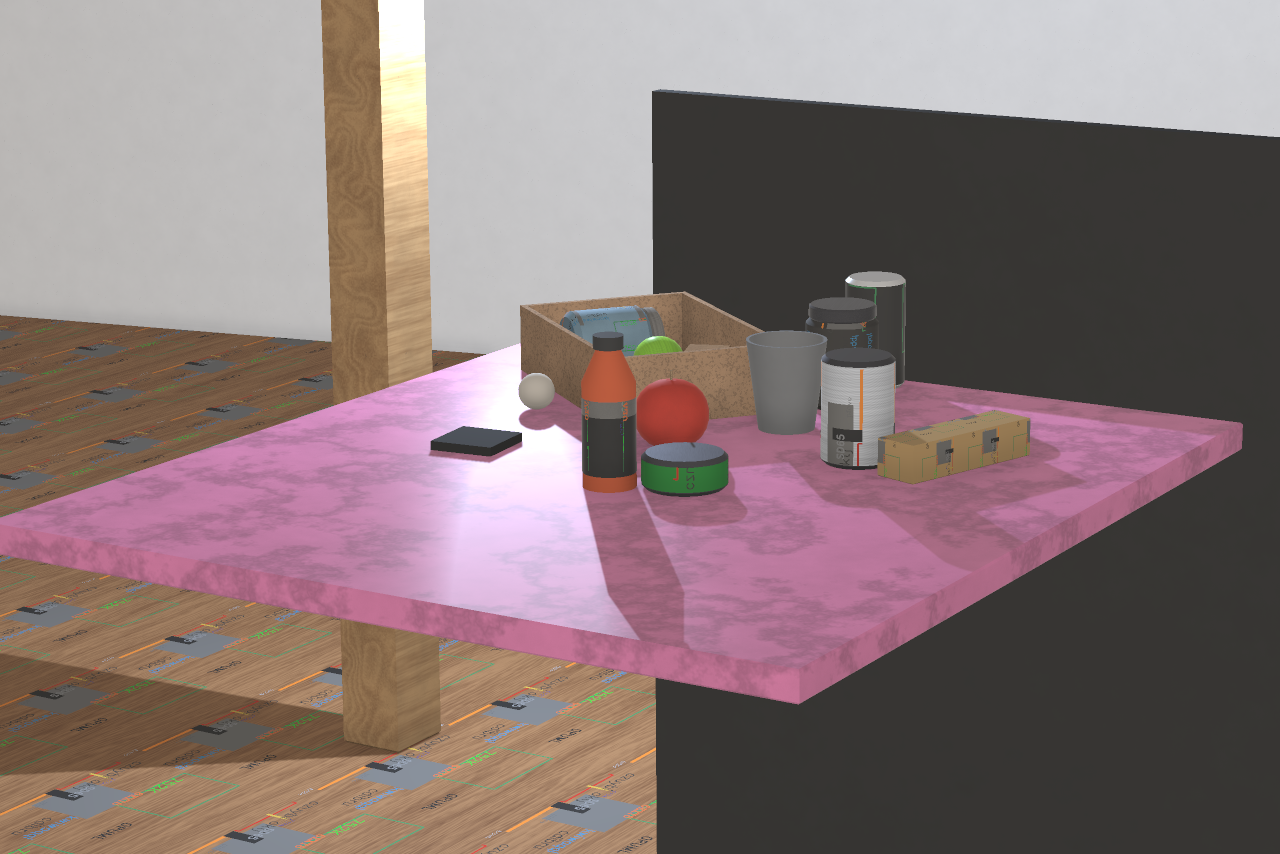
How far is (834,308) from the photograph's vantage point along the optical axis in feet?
11.192

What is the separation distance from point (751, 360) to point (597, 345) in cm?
28.3

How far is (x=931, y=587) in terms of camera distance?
2799mm

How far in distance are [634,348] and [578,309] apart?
0.122m

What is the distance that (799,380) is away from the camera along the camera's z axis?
3.314 metres

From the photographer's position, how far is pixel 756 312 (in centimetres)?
396.9

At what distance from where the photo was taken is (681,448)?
10.302 ft

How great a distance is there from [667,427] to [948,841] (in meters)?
0.970

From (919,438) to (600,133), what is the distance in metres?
4.026

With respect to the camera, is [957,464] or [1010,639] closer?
[957,464]

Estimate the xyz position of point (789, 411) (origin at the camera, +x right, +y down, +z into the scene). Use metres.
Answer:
(0.155, -0.016, 3.325)

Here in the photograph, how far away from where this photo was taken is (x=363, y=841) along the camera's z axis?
4379 mm

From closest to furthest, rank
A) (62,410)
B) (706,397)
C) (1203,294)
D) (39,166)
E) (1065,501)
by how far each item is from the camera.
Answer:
1. (1065,501)
2. (706,397)
3. (1203,294)
4. (62,410)
5. (39,166)

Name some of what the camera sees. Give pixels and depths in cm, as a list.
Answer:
- ball (536, 391): 343.0 cm
- can (684, 469): 308.7 cm

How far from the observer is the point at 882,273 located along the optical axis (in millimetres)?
3541

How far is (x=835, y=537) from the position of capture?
2955 mm

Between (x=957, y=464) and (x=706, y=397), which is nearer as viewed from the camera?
(x=957, y=464)

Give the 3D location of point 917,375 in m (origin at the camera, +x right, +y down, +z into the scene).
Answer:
(0.334, -0.062, 3.868)
